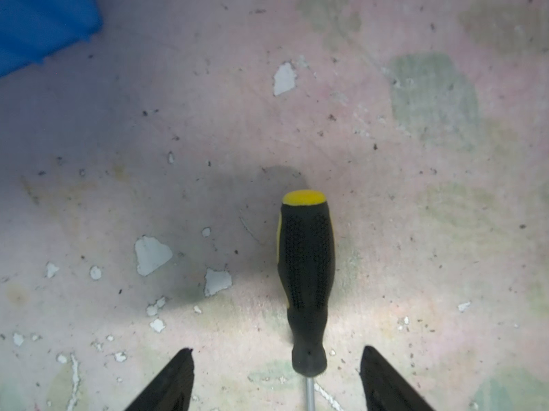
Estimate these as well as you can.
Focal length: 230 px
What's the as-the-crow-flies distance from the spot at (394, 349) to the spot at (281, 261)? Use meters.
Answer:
roughly 0.083 m
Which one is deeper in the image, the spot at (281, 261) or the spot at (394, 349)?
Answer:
the spot at (394, 349)
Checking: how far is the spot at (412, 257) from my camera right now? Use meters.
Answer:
roughly 0.111 m
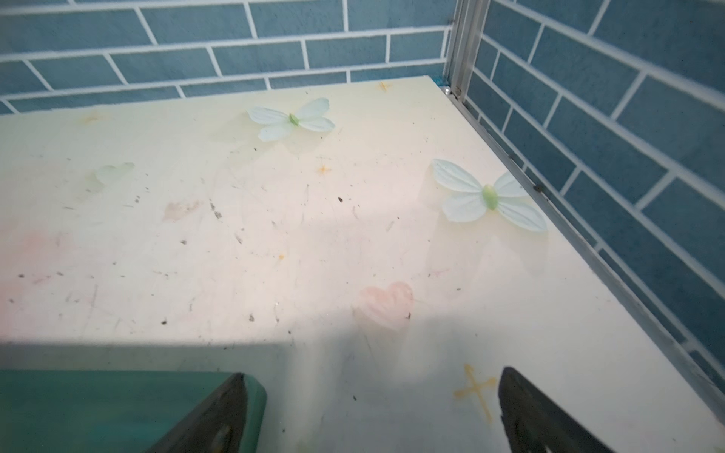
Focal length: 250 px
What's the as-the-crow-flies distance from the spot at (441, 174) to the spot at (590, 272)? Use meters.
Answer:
roughly 0.139 m
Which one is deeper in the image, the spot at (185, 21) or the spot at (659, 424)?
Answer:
the spot at (185, 21)
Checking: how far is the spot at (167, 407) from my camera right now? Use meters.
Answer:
roughly 0.115 m
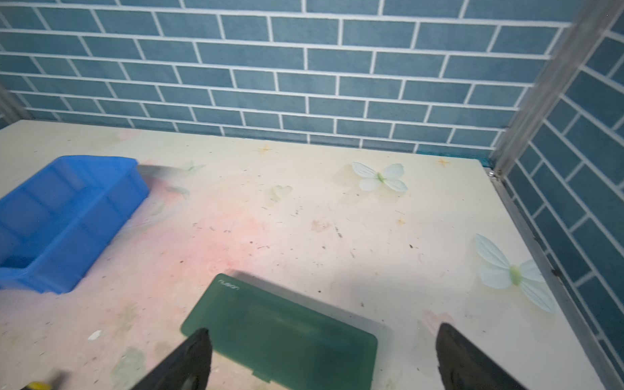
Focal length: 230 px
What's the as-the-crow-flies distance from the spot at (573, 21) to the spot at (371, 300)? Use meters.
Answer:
roughly 0.503 m
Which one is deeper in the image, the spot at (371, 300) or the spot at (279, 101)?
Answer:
the spot at (279, 101)
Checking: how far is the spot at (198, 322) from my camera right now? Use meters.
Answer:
roughly 0.241 m
